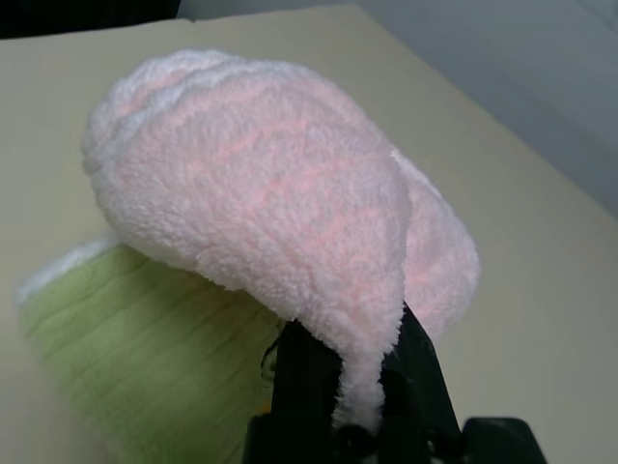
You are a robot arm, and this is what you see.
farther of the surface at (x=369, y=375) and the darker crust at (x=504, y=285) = Not in this picture.
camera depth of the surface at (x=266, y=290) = 3.4 in.
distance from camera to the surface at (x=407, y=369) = 3.0 in.
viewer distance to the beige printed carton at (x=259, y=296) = Not in the image.
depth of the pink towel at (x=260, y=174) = 3.5 in.
